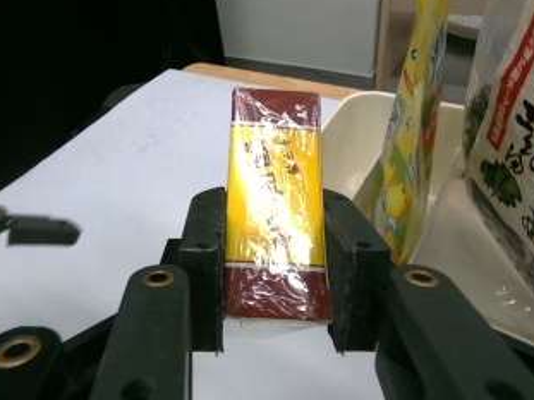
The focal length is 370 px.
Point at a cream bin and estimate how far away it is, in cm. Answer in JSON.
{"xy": [358, 146], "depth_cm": 33.2}
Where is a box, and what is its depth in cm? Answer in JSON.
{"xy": [275, 160], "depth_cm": 10.2}
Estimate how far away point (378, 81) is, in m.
1.471
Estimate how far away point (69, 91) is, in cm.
147.9
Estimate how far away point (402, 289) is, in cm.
6.5
